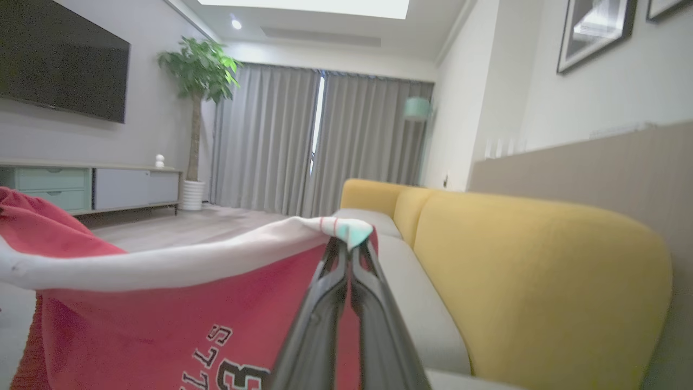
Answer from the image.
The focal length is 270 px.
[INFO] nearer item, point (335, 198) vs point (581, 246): point (581, 246)
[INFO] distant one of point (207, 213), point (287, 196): point (287, 196)
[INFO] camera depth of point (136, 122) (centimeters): 253
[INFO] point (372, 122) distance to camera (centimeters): 359
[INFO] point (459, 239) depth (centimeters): 86
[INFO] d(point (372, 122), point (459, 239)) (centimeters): 304
